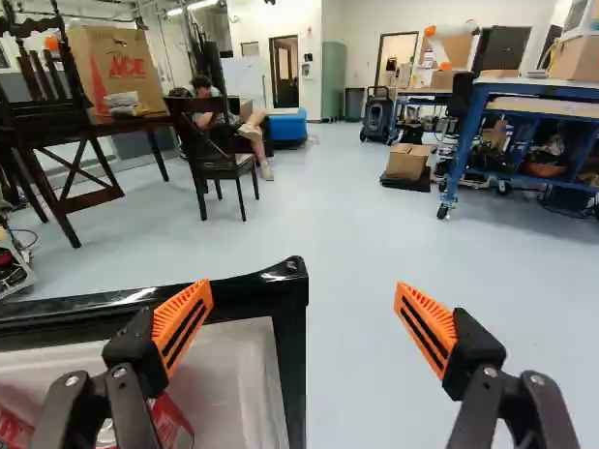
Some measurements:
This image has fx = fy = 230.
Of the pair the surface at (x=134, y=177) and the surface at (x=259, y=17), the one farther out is the surface at (x=259, y=17).
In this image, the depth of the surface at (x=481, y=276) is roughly 130 centimetres.
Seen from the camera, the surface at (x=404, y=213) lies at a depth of 201 centimetres.
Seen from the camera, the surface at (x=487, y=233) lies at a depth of 169 centimetres.
